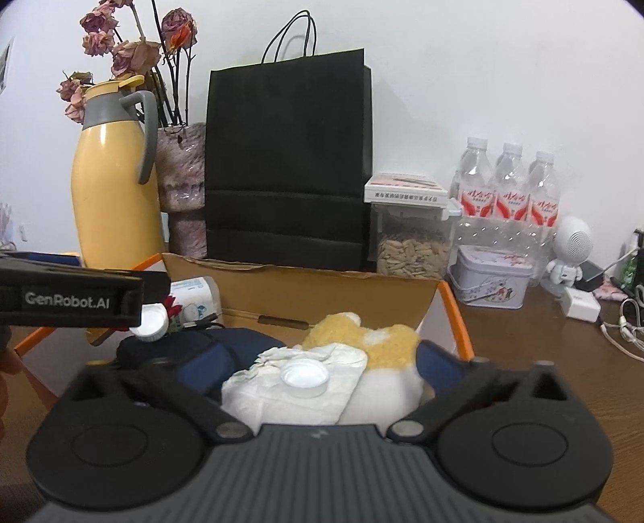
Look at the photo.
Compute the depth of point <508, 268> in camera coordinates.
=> 34.3 cm.
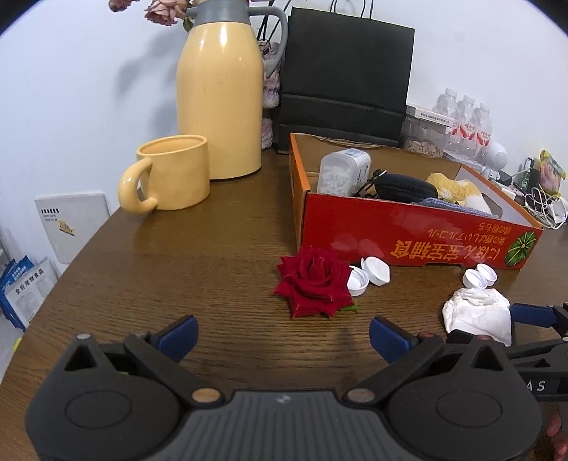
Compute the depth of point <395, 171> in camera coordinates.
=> 40.9 cm.
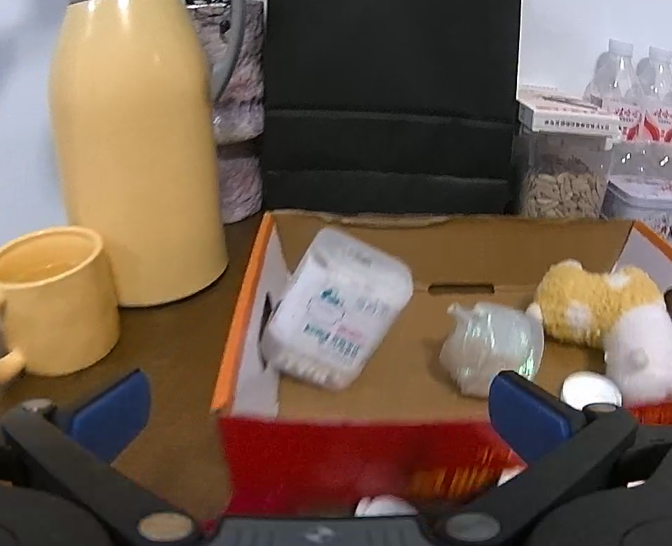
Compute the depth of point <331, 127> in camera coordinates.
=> 51.5 cm.
